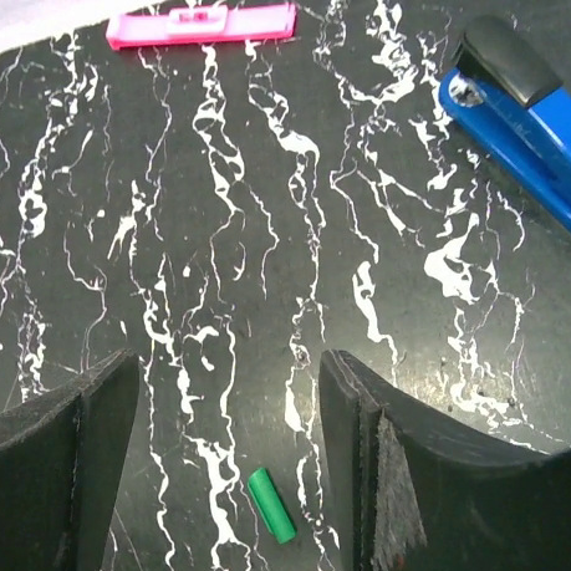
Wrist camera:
Turn this photo upside down. Is the blue stapler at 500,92 then to the right or left of the gripper?
=> left
If you traced a finger across the picture starting from its right side, would it hit the blue stapler after the green cap at 266,498?
=> no
